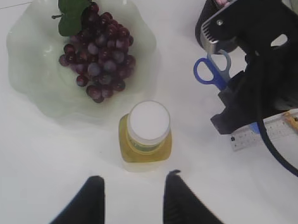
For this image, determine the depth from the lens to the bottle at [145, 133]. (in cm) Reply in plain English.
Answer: From the viewpoint of this photo, the bottle at [145, 133] is 27.9 cm away.
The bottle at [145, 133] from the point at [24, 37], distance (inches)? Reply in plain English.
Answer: The bottle at [145, 133] and the point at [24, 37] sit about 11.8 in from each other.
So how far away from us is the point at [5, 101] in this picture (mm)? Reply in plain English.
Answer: The camera is separated from the point at [5, 101] by 492 mm.
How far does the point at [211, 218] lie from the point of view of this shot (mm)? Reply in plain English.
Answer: Looking through the camera, the point at [211, 218] is about 89 mm away.
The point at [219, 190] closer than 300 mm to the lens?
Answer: no
